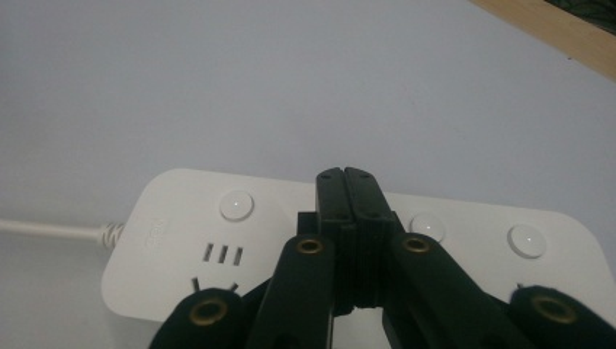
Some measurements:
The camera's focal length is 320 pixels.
### Given point (x=51, y=16) and point (x=366, y=202), return the one closer to the camera.
Point (x=366, y=202)

### Does point (x=253, y=258) fall at a range of less than 8.5 centimetres from the camera? Reply YES or NO.
NO

### between point (x=150, y=21) and point (x=564, y=99) which is further from camera
Point (x=150, y=21)

### What's the distance between point (x=564, y=99) and point (x=150, y=21) (centimeters)?
33.5 centimetres

### How far away from the viewer does point (x=256, y=124) sit (centimeters)?
21.1 centimetres

### If I'm looking through this camera, how far away is point (x=449, y=138) (centimeters)?
20.6 centimetres

